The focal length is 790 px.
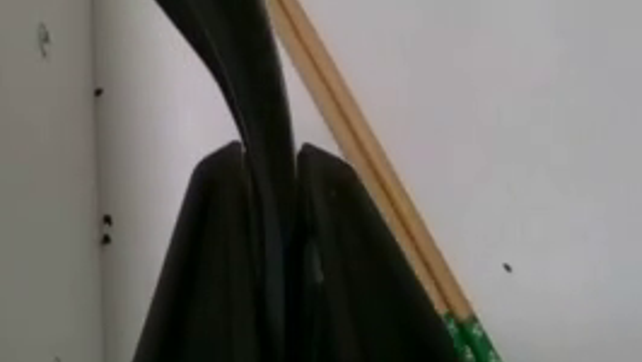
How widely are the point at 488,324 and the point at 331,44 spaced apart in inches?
4.41

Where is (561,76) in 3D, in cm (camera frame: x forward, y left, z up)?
(28.9, -8.2, 3.7)

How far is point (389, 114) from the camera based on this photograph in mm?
286

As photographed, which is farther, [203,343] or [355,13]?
[355,13]

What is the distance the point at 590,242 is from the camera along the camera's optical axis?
277 millimetres

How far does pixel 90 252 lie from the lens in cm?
25.9

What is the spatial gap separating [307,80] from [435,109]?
0.046 meters

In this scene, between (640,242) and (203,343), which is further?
(640,242)

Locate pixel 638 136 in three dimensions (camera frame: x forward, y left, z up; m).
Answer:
(0.285, -0.106, 0.015)

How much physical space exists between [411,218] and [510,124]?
48mm

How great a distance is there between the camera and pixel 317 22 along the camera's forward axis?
29.2cm

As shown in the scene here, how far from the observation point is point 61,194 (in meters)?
0.229

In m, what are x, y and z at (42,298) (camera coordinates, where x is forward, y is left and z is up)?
(0.202, 0.074, -0.031)

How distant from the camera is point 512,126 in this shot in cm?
28.5

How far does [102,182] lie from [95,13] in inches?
2.57

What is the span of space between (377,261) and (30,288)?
12.8 centimetres

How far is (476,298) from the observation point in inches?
10.75

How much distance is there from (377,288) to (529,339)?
0.193m

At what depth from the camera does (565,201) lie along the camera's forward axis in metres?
0.280

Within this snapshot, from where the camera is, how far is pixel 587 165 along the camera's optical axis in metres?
0.283
